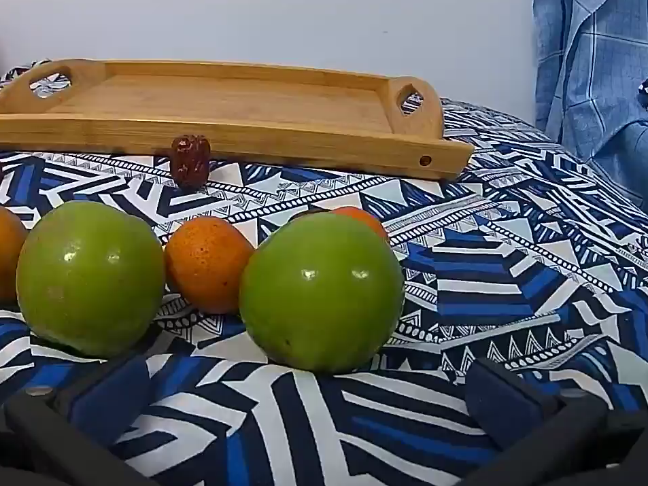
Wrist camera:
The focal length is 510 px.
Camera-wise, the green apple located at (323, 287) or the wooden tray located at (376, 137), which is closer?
green apple
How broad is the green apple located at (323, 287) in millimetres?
55
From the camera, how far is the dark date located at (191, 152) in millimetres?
280
